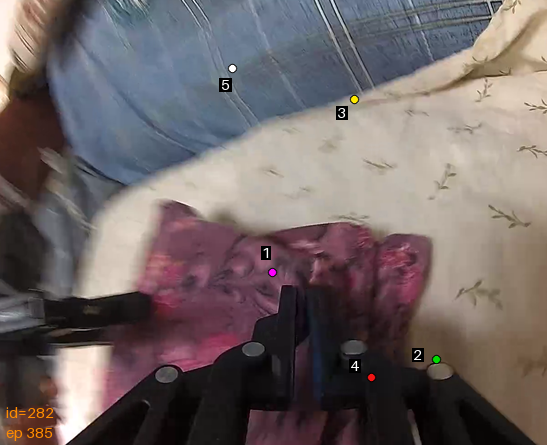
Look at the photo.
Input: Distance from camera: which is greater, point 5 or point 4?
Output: point 5
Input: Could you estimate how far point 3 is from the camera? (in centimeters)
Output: 23.4 centimeters
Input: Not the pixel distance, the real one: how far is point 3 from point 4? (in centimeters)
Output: 23.6 centimeters
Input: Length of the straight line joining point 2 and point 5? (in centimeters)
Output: 33.9 centimeters
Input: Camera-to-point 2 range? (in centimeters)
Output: 9.7 centimeters
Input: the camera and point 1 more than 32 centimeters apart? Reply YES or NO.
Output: NO
